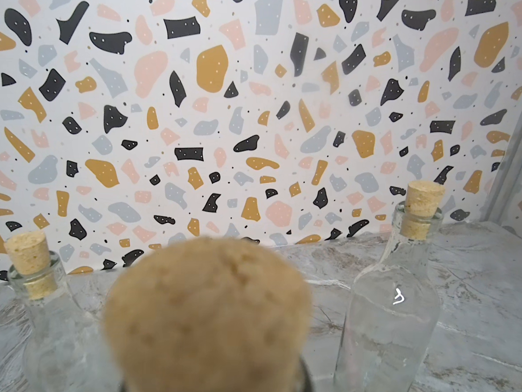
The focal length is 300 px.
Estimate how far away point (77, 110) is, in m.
0.489
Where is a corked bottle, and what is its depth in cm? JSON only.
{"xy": [395, 303], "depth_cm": 23.6}
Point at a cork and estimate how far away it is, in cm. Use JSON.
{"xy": [425, 193], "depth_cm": 20.2}
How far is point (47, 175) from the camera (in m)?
0.526
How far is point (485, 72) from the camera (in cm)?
55.9
